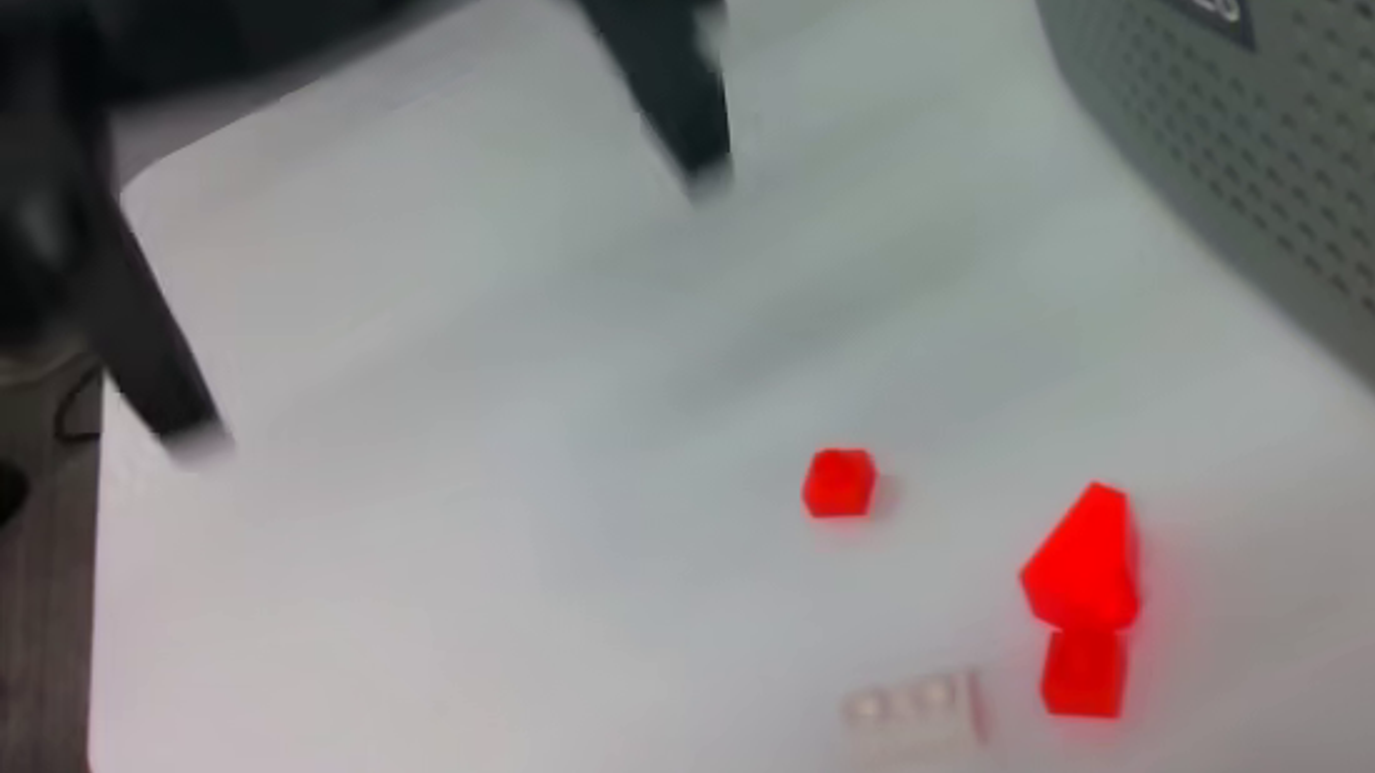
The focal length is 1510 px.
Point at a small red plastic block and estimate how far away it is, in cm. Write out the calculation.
Pixel: (1081, 581)
Opposite edges: (1075, 504), (1081, 622)
Size in pixels = √((1081 − 1075)² + (622 − 504)²) = 118 px
True size ≈ 2.7 cm
Depth = focal length × true size / size in pixels = 1510 × 2.7 / 118 = 34.6 cm
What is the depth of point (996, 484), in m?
0.392
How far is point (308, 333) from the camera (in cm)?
56.6
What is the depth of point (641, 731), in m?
0.370
